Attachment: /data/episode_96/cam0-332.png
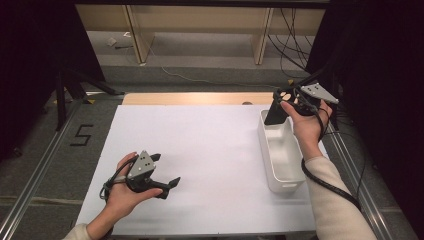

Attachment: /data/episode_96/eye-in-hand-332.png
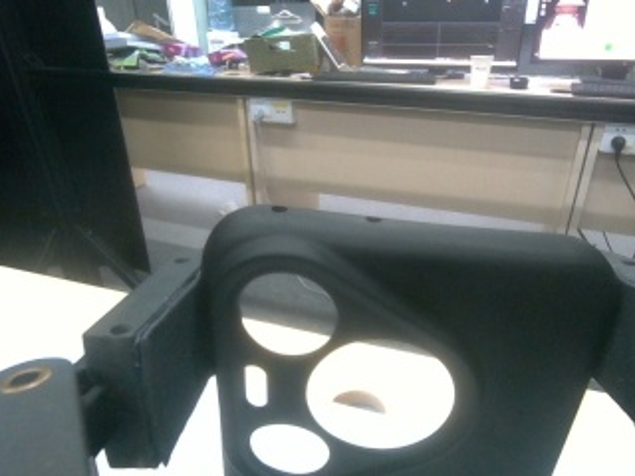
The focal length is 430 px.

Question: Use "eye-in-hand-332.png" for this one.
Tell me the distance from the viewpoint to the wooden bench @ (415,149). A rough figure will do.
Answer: roughly 1.5 m

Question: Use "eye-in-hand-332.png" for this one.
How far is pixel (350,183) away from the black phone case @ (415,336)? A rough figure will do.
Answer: roughly 1.6 m

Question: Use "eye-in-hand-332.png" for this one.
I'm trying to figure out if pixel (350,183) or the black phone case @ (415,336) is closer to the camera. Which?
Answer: the black phone case @ (415,336)

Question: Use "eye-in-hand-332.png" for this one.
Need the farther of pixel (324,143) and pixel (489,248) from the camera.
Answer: pixel (324,143)

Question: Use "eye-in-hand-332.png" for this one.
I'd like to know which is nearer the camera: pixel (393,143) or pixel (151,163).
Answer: pixel (393,143)

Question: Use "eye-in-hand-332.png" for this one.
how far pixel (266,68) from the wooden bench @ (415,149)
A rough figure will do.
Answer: roughly 0.6 m

